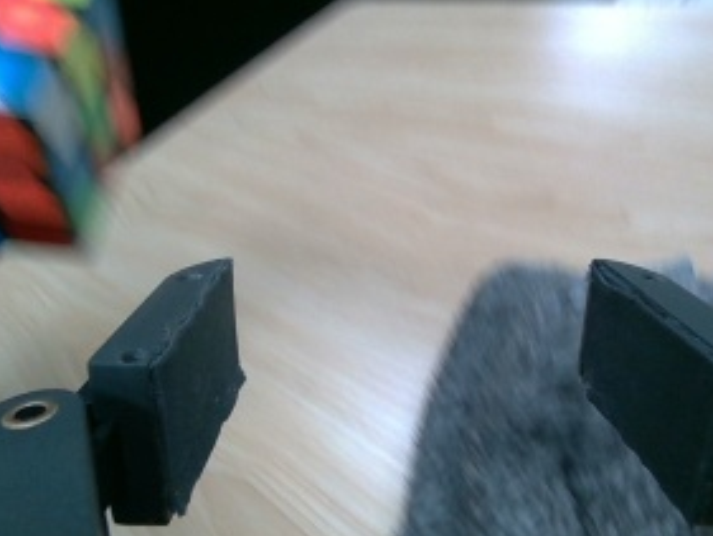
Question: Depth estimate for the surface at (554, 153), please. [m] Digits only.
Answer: 0.334

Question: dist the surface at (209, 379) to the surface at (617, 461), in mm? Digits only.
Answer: 159

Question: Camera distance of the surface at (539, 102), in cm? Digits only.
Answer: 37.7

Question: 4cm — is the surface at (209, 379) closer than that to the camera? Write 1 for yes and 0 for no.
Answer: 0

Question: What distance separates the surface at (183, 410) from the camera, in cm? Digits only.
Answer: 7.5

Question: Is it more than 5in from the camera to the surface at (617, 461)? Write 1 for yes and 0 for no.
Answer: 1

